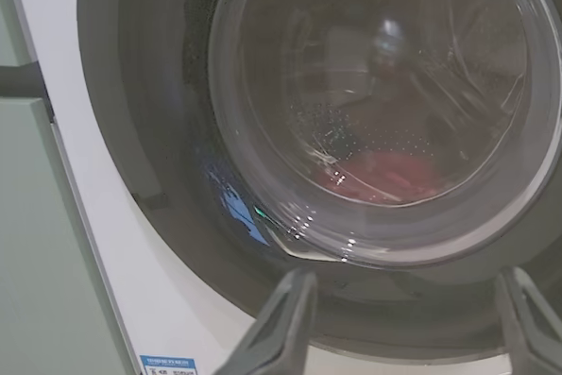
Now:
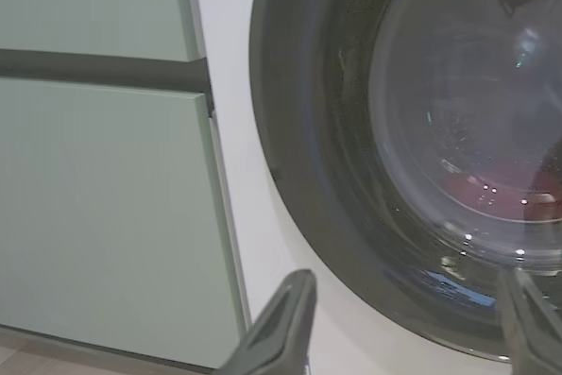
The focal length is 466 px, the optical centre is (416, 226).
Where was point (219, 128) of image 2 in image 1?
[61, 133]
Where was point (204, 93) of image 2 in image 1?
[41, 97]
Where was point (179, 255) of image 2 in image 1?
[38, 271]
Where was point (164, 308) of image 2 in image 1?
[28, 330]
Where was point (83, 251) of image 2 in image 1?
out of view
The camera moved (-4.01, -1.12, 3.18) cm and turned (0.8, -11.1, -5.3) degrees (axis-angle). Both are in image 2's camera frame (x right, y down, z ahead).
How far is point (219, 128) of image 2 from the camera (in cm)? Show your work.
Match in image 1: (61, 133)
Lens distortion: too large to triangulate
Depth ≈ 45.3 cm
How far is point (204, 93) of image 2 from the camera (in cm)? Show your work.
Match in image 1: (41, 97)
Lens distortion: too large to triangulate
Depth ≈ 44.2 cm
